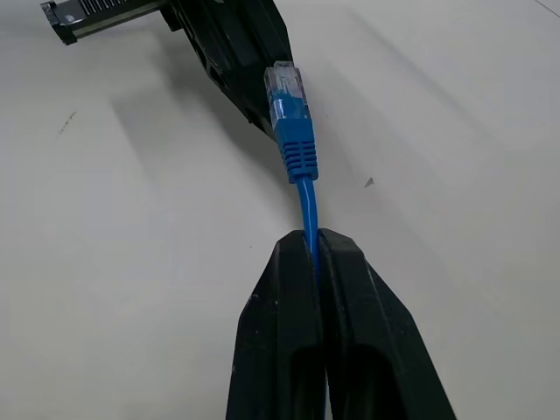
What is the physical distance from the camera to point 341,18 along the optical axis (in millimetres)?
240

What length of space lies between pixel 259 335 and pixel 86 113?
0.558 feet

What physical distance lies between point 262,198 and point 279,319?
0.106 meters

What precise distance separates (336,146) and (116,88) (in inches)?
4.93

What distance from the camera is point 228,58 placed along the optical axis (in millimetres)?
129

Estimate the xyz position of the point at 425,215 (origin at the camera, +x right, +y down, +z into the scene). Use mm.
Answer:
(73, 3, 167)

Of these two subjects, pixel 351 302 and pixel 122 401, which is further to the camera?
pixel 122 401

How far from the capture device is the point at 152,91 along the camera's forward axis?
192 mm

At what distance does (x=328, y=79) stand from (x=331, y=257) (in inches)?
6.31

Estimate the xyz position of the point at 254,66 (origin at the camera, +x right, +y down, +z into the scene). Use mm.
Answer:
(-8, -54, 130)

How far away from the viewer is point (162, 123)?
0.182 m

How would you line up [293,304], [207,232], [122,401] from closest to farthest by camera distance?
[293,304], [122,401], [207,232]

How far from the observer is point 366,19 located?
241mm

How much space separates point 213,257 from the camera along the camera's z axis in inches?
5.86

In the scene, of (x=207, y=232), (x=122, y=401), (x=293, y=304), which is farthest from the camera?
(x=207, y=232)

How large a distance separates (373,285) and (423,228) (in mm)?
106

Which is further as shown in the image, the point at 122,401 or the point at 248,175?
the point at 248,175

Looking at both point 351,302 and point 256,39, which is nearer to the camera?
point 351,302

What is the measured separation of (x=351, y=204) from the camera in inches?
6.58

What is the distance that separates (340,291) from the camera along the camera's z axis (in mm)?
69

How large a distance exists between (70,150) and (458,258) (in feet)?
0.631

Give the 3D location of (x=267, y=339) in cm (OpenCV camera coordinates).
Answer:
(-0.2, 2.3, 6.2)

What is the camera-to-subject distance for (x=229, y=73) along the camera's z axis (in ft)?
0.424
